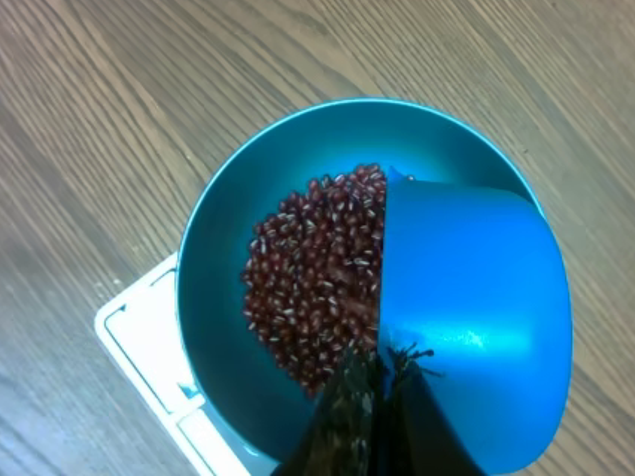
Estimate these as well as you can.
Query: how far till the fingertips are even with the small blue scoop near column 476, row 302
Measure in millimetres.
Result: 19 mm
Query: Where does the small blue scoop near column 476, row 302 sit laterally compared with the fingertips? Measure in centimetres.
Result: 1.9 cm to the right
